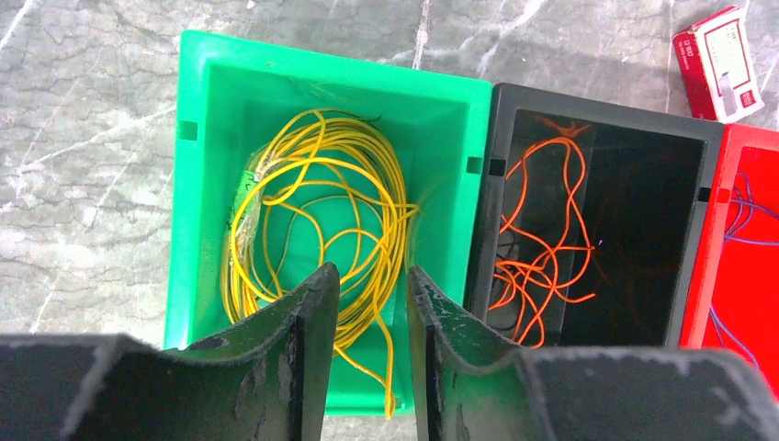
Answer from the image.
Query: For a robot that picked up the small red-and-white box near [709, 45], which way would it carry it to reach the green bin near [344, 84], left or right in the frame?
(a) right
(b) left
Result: b
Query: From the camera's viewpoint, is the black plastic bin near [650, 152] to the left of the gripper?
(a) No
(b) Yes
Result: a
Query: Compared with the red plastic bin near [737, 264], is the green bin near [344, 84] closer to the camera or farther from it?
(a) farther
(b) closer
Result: b
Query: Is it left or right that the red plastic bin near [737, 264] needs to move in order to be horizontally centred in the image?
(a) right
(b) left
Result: b
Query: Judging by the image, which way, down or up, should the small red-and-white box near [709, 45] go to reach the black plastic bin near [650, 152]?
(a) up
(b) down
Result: b
